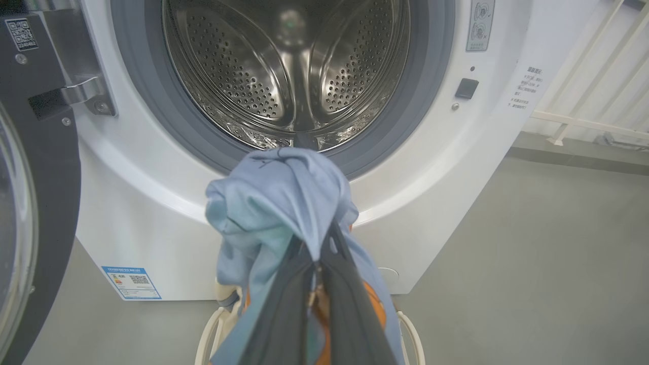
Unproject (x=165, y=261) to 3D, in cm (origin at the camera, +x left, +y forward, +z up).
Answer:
(24.9, 39.2, -13.2)

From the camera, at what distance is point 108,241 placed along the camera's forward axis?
0.350 metres

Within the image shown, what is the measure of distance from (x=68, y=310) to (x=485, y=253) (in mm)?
973

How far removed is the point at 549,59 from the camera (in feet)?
0.865

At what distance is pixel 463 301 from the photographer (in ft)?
1.908

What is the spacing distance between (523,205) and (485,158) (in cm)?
80.9

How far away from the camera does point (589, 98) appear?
1.097 metres

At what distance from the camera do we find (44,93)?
0.645 feet

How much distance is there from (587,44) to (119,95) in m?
1.557

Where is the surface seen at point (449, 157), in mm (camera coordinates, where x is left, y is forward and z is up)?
(-173, 343, 27)

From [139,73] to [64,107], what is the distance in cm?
6.8

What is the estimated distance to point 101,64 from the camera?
22.1cm

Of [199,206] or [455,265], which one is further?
[455,265]

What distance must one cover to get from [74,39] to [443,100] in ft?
1.203

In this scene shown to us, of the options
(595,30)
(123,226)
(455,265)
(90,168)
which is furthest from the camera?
(595,30)

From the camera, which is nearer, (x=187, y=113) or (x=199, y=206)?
(x=187, y=113)

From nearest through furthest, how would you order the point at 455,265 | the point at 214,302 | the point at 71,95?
the point at 71,95, the point at 214,302, the point at 455,265

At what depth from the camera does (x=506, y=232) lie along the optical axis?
799mm

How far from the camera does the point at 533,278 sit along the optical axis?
0.663 metres

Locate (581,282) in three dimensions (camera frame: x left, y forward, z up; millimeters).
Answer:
(-731, 673, -297)

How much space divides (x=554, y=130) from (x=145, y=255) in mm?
1696

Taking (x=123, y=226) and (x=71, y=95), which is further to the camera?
(x=123, y=226)

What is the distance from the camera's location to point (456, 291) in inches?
23.66
